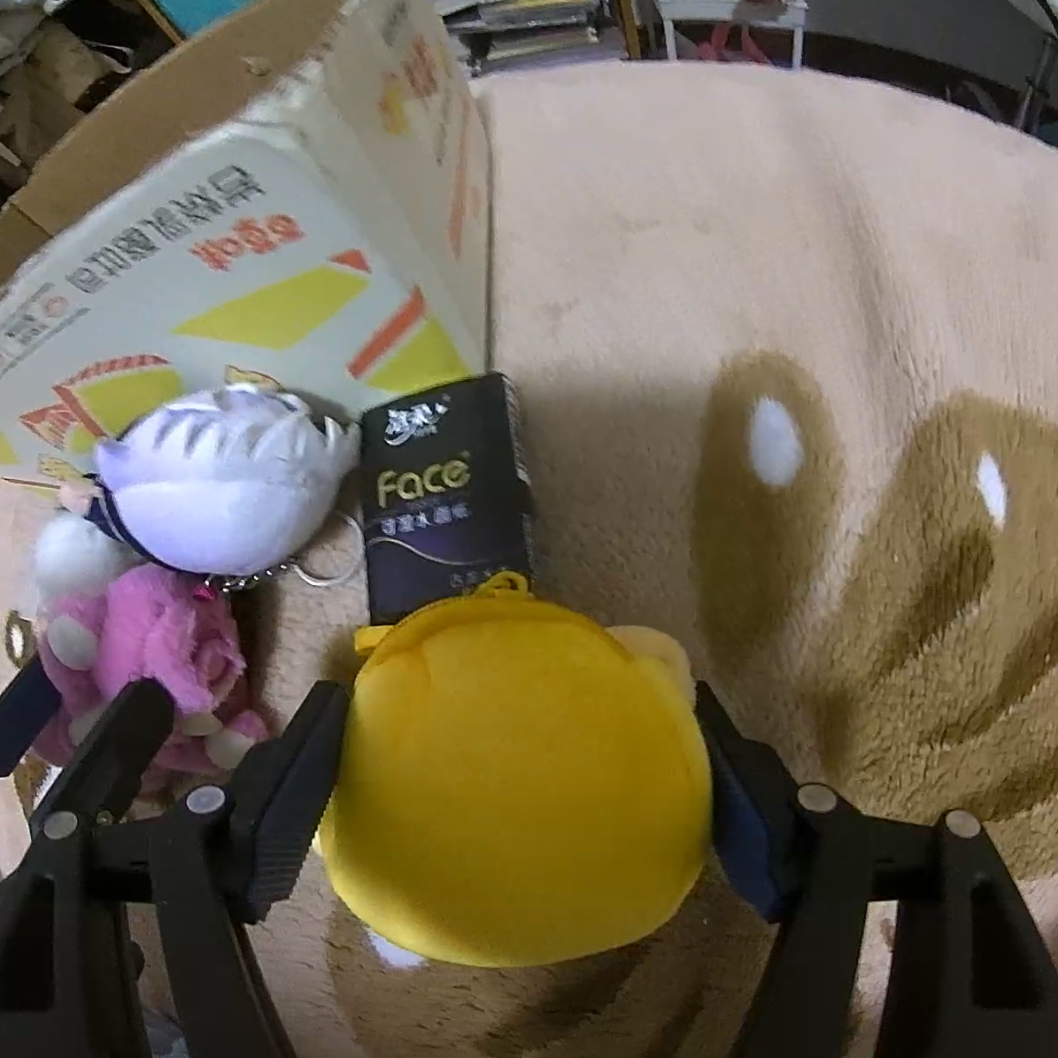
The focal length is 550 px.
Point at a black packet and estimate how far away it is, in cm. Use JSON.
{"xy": [447, 500], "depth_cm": 13.7}
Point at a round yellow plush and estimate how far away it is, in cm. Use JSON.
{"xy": [521, 808], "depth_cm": 8.5}
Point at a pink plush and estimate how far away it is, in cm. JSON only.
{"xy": [147, 629], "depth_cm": 12.0}
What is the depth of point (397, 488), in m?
0.143
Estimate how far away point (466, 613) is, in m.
0.102
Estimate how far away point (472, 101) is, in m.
0.172
